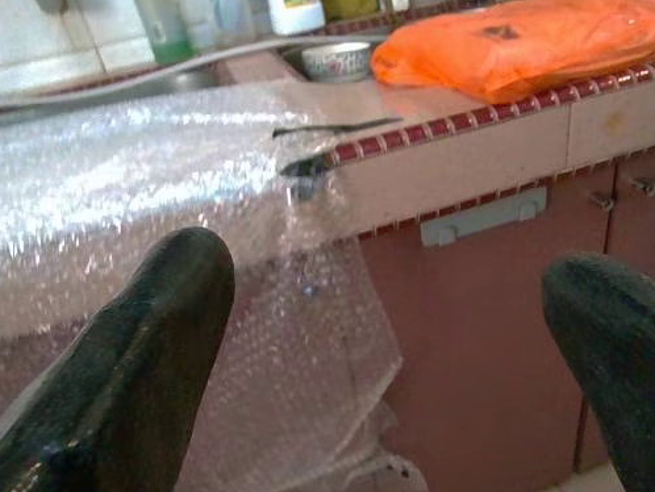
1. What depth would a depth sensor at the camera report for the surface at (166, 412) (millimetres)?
About 74 mm.
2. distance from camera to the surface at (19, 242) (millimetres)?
About 371 mm.
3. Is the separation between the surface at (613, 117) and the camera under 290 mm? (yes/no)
No.
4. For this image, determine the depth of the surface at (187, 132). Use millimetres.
About 444 mm.
